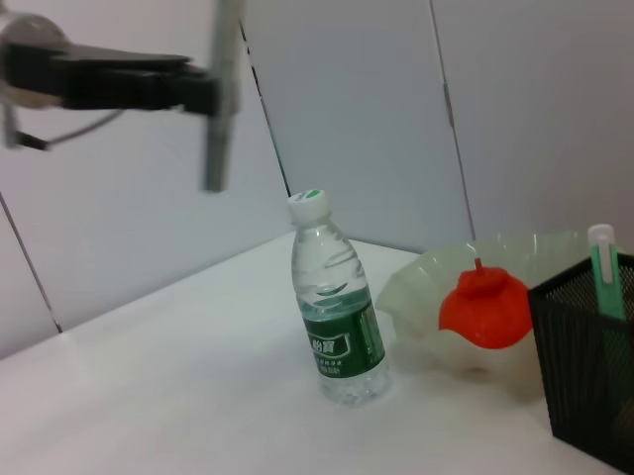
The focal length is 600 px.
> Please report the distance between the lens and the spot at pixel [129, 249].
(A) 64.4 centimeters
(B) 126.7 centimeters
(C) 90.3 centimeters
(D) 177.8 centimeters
(C) 90.3 centimeters
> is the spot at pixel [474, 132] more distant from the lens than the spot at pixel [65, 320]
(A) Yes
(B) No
(B) No
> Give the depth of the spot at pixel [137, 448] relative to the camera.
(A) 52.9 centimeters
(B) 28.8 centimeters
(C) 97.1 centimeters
(A) 52.9 centimeters
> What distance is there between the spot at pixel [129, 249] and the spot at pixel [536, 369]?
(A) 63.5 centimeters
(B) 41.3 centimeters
(A) 63.5 centimeters
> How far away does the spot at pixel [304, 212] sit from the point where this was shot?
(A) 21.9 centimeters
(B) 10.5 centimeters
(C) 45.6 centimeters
(C) 45.6 centimeters
